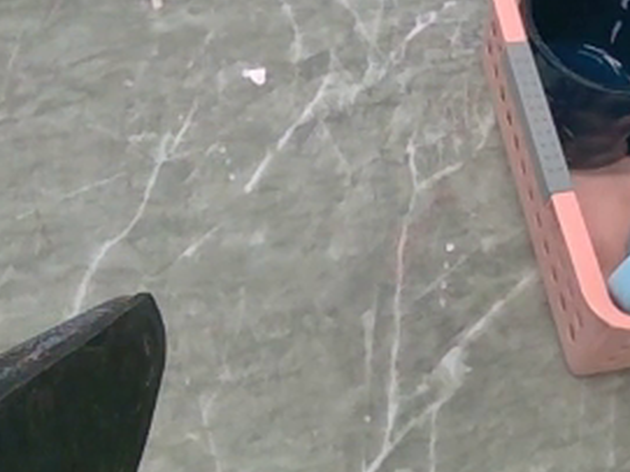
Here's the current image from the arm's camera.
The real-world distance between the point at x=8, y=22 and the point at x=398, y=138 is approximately 21 centimetres.
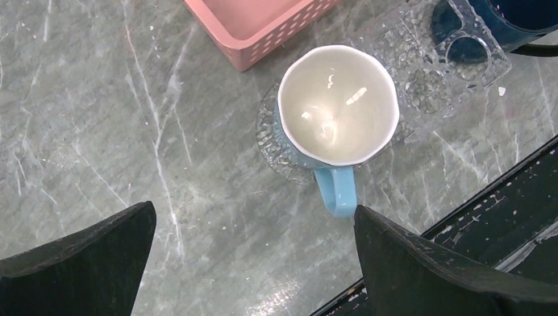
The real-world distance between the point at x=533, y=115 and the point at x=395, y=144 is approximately 16 centimetres.
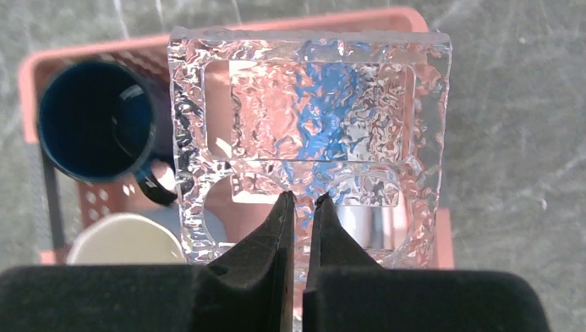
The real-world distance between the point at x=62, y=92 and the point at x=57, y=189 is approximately 7 centimetres.
